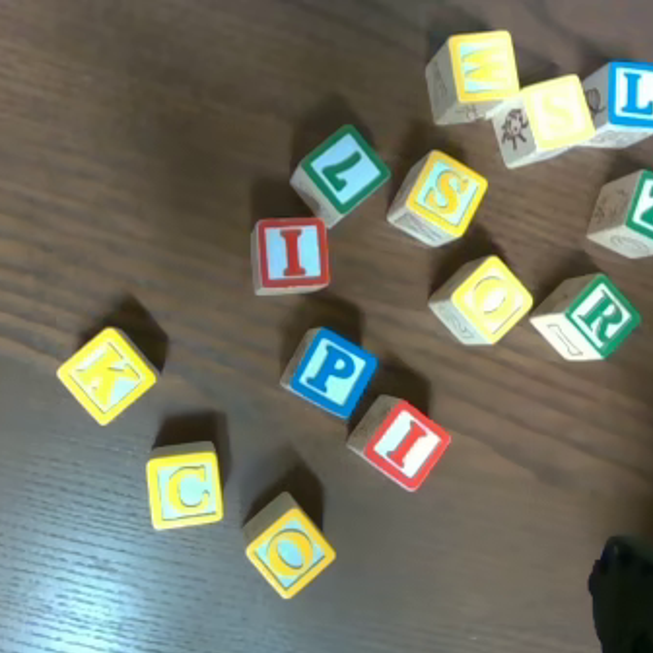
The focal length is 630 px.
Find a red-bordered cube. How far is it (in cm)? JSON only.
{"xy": [397, 438], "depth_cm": 27.5}
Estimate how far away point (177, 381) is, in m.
0.293
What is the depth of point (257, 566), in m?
0.268
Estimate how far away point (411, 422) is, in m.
0.276
